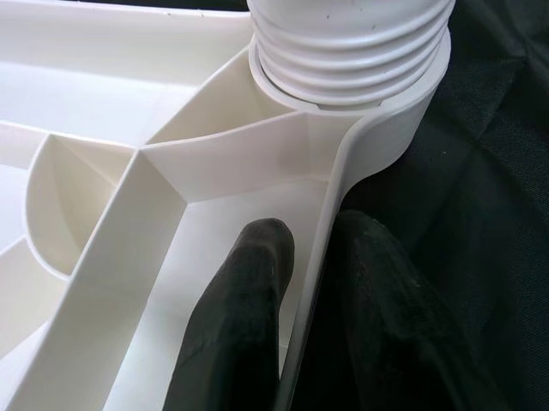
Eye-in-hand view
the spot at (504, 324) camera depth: 9.7 centimeters.
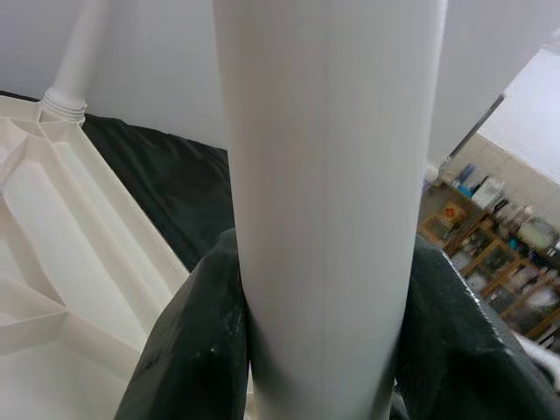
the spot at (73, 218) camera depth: 38.3 centimeters.
